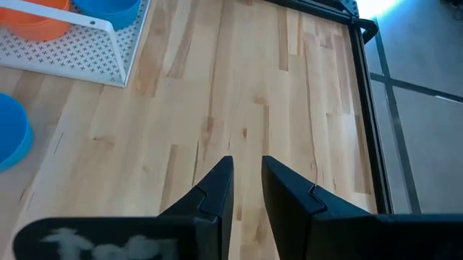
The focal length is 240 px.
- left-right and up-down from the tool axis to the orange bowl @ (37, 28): 313 millimeters to the left and 75 millimeters up
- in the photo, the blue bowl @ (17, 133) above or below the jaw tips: above
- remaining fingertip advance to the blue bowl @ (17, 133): 193 millimeters
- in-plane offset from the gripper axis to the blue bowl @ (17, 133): 295 millimeters to the left and 60 millimeters down
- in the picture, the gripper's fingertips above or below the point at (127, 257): above
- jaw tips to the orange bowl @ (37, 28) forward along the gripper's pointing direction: 302 millimeters
